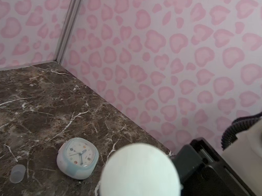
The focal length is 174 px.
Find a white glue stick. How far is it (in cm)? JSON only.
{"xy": [140, 190], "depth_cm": 5.0}
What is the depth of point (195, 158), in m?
0.15
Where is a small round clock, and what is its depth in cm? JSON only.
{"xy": [78, 157], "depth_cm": 44.9}
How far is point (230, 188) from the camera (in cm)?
8.4
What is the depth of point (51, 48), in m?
0.80
